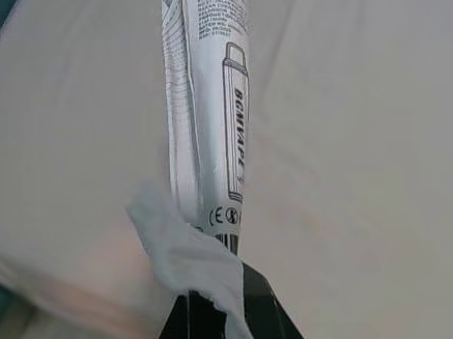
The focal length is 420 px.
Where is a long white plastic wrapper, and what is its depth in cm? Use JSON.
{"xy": [203, 5], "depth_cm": 12.8}
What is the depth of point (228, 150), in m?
0.122
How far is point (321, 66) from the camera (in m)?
0.398
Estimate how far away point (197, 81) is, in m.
0.126
